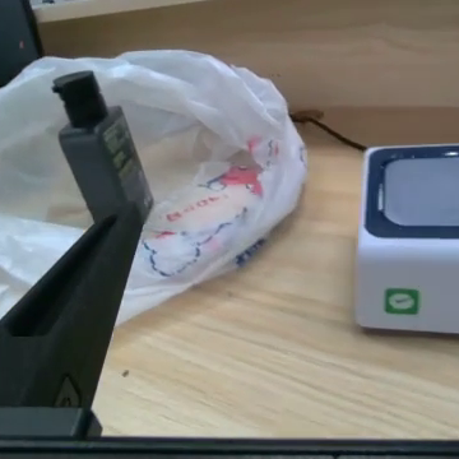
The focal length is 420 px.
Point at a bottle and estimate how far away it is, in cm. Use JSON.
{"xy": [96, 142], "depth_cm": 32.5}
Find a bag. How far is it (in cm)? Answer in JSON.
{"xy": [218, 142], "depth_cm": 46.5}
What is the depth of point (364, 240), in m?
0.23
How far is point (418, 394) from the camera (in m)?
0.21
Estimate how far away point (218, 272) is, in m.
0.30
